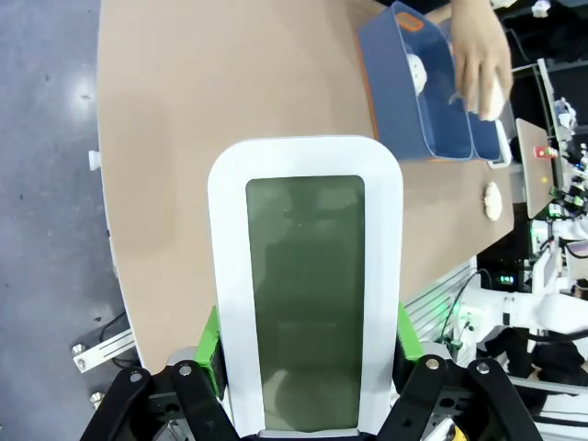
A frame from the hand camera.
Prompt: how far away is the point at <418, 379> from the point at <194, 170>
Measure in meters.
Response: Roughly 0.316 meters.

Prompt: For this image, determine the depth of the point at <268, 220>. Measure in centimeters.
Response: Roughly 10.8 centimeters.

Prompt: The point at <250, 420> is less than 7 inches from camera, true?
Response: Yes.

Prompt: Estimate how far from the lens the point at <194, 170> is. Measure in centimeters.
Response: Roughly 35.0 centimeters.

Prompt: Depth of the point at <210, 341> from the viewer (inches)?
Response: Roughly 4.6 inches.

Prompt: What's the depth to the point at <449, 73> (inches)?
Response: Roughly 22.4 inches.

